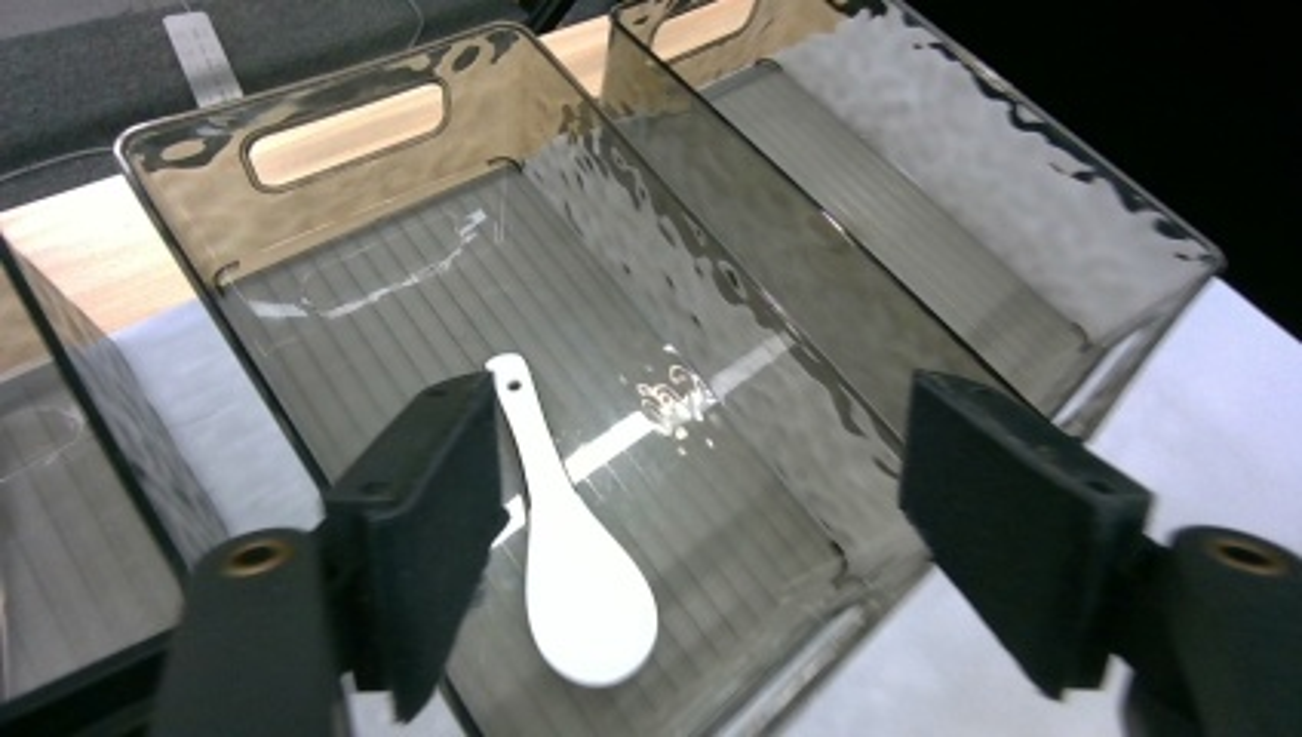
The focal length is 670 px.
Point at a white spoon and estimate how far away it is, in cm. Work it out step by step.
Location: (566, 557)
Endpoints: (505, 353), (615, 682)
Apparent size = √((615 - 505)² + (682 - 353)²) = 347 px
Real size ≈ 13.4 cm
Depth = focal length · real size / apparent size = 670 · 13.4 / 347 = 25.9 cm
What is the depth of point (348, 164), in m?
0.278
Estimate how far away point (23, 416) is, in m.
0.234
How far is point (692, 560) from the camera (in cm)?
26.0
